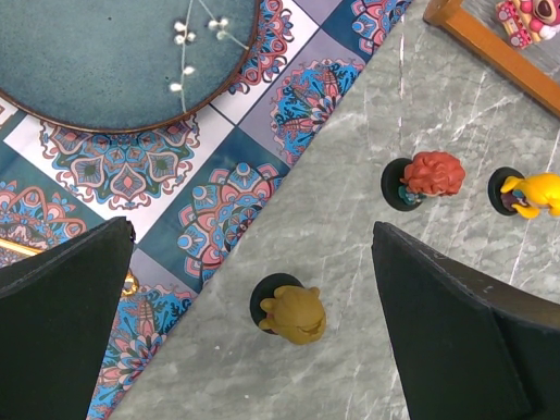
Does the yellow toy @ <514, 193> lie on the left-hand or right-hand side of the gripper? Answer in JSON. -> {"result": "right"}
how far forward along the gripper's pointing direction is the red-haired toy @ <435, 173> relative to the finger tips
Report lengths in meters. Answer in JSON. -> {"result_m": 0.130}
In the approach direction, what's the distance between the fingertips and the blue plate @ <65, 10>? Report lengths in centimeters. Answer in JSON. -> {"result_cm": 19.7}
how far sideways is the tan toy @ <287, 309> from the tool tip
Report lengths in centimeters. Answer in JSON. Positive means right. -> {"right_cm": 1.9}
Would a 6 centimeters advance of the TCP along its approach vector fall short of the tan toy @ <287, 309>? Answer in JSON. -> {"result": false}
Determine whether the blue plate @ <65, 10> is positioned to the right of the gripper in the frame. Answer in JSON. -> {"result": false}
